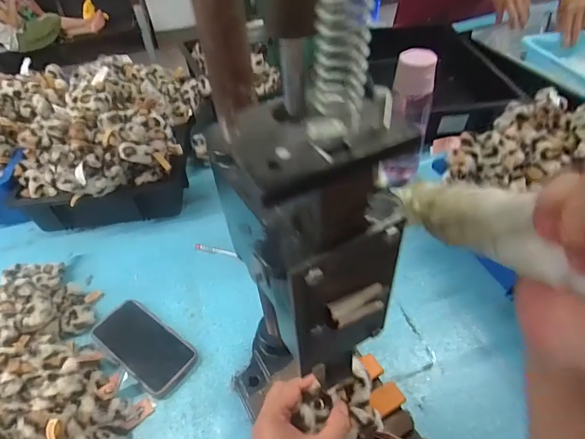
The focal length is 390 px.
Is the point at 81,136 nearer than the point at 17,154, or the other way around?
the point at 81,136

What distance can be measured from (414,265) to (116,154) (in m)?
0.54

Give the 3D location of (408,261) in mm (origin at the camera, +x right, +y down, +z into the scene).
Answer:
(193, 71, 643)

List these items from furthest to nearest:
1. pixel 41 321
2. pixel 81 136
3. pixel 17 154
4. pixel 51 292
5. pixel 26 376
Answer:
pixel 17 154 > pixel 81 136 > pixel 51 292 > pixel 41 321 > pixel 26 376

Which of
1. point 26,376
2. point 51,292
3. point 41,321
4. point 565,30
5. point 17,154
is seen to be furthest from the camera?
point 565,30

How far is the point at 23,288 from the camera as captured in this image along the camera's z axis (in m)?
0.58

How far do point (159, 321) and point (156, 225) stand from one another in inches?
9.20

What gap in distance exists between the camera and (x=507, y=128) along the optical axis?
23.94 inches

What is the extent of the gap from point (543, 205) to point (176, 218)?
2.202ft

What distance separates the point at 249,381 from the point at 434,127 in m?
0.68

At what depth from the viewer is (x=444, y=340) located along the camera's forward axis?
0.54m

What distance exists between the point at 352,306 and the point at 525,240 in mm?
103

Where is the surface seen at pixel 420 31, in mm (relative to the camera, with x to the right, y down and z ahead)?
(361, -530, 1135)

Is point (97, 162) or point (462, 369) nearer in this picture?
point (462, 369)

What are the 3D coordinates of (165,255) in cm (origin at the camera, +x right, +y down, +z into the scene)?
(-23.3, 6.7, 70.0)

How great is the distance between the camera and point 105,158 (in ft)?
2.19

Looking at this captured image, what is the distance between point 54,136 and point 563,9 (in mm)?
1326

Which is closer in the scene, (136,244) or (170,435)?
(170,435)

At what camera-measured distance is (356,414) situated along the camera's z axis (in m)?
0.37

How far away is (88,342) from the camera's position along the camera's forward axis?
0.57 metres

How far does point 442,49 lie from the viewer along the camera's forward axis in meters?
1.11

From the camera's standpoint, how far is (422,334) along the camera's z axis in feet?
1.80

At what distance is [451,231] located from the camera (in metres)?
0.25
